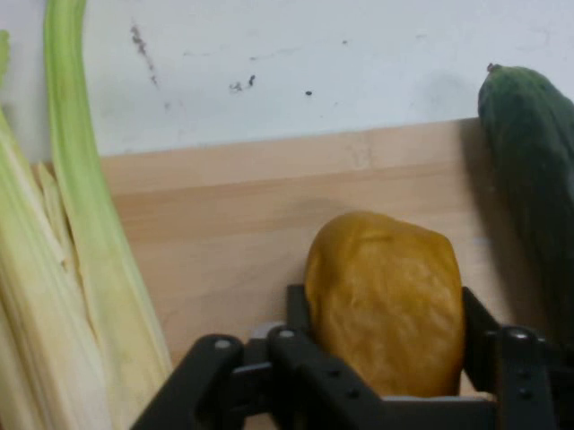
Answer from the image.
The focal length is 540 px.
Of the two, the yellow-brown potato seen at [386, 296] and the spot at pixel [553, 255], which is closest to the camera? the yellow-brown potato seen at [386, 296]
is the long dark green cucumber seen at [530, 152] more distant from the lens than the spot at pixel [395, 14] no
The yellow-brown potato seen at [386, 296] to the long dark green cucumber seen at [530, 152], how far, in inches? 3.5 in
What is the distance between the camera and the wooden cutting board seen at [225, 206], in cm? 21.9 cm
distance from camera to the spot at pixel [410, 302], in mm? 149 mm
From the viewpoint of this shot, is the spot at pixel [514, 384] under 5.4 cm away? no
